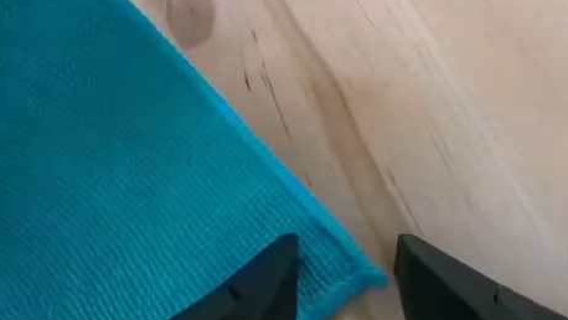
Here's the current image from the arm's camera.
Depth reading at pixel (101, 80)? A rough figure will do.
12 cm
Could you estimate how far pixel (104, 0) is from the camera? A rough figure will do.
13 cm
What depth does the camera see pixel (461, 185) at? A rough figure will do.
10 cm
What distance separates pixel (58, 68) from pixel (468, 63)? A rough figure will do.
12 cm
What distance is pixel (399, 192) from the camera at? A rough figure will do.
10 cm
Pixel (58, 68): more than 5 cm from the lens or not? Return a boolean.
True
How far does pixel (104, 0) sit from pixel (399, 192)? A rough figure will do.
10 cm
So how far away from us is pixel (335, 279) in this picture? A rough figure will do.
10 cm
